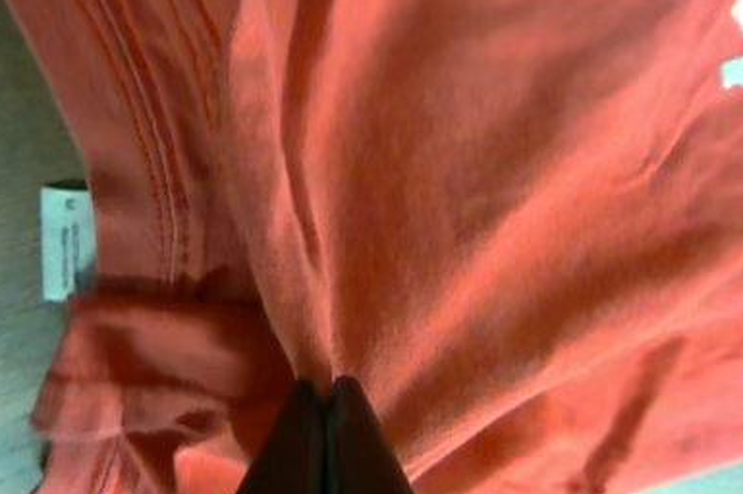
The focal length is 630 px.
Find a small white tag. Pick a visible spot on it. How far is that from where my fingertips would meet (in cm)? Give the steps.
Where the fingertips would meet: at (326, 409), depth ~ 9.5 cm
Small white tag: at (66, 213), depth ~ 15.9 cm
Ahead = object depth - fingertip depth = 15.9 - 9.5 = 6.4 cm
Right of the fingertips ~ -6.7 cm
Down from the fingertips ~ -2.7 cm
Distance = sqrt(ahead**2 + right**2 + down**2) = sqrt(6.4**2 + (-6.7)**2 + (-2.7)**2) = 9.7 cm
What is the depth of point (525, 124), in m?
0.176
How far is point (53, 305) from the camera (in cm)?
17.0
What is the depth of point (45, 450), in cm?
19.1
